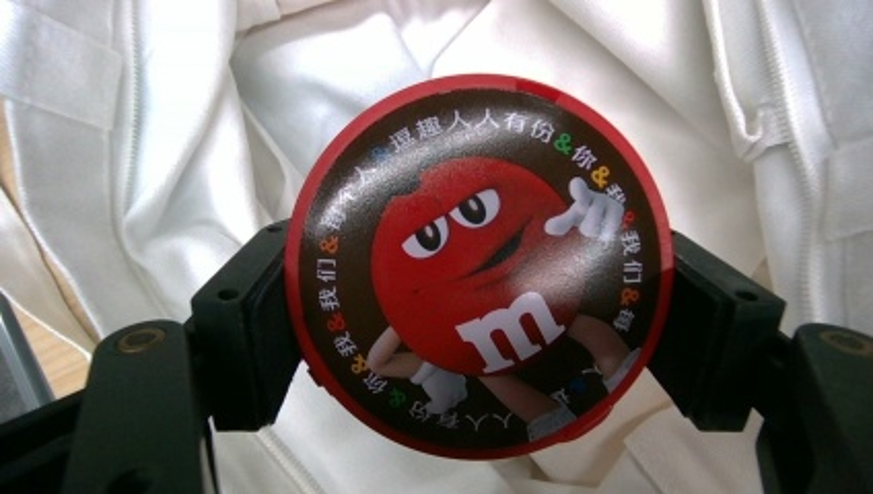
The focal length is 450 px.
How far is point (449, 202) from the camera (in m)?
0.072
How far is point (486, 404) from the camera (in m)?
0.076
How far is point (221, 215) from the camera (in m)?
0.162
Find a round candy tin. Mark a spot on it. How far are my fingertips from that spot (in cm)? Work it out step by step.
Where the fingertips would meet: at (476, 255), depth ~ 11.2 cm
Round candy tin: at (480, 252), depth ~ 7.3 cm
Forward = object depth - fingertip depth = 7.3 - 11.2 = -3.9 cm
Right of the fingertips ~ -0.3 cm
Down from the fingertips ~ -0.1 cm
Total distance = sqrt(forward**2 + right**2 + down**2) = sqrt((-3.9)**2 + (-0.3)**2 + (-0.1)**2) = 3.9 cm
